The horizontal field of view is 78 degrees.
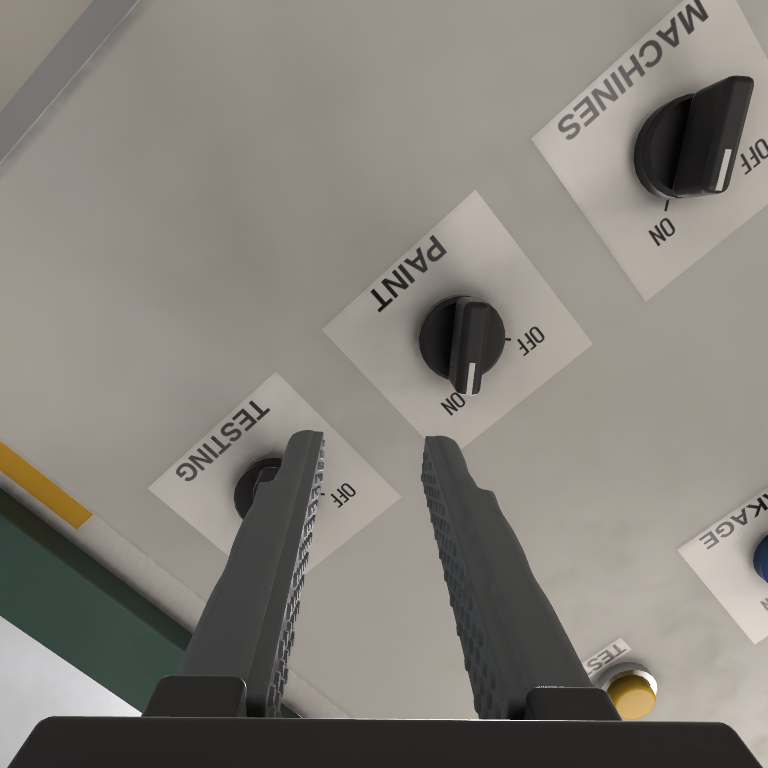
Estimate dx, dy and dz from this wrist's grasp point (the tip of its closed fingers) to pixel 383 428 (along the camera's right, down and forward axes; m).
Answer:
(0.003, -0.005, 0.047)

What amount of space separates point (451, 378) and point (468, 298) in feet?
0.10

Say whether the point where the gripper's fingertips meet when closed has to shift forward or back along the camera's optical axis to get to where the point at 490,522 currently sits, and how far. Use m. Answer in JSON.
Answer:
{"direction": "back", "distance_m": 0.053}

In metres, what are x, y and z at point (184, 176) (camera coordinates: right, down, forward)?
(-0.076, -0.079, 0.180)

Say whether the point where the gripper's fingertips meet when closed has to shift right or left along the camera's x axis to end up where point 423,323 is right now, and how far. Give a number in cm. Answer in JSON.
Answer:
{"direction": "right", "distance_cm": 2.0}

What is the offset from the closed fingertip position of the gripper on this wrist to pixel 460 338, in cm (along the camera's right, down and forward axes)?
(3.2, -4.2, 1.0)

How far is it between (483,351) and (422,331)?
29mm

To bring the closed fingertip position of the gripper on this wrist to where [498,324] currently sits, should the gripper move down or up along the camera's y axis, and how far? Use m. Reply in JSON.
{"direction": "up", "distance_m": 0.049}

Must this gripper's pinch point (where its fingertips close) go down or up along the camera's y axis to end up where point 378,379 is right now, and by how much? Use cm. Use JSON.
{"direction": "up", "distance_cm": 2.7}

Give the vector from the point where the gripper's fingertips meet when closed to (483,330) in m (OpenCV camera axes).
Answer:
(0.040, -0.045, 0.007)

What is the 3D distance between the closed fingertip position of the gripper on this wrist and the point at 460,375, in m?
0.04

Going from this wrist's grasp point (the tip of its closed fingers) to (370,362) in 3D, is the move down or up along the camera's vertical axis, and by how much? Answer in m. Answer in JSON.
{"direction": "up", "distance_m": 0.034}

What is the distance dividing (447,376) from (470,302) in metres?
0.04

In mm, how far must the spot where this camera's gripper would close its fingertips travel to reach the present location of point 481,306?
66

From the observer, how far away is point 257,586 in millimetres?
87

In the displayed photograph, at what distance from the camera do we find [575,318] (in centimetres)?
20.2

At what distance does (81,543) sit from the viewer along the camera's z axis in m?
0.37

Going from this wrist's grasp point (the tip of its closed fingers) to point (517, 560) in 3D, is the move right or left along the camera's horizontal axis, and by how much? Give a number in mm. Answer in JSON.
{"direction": "right", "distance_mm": 32}

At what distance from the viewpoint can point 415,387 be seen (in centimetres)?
20.7

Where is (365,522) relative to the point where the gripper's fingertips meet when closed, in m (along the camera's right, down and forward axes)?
(-0.005, 0.041, 0.060)
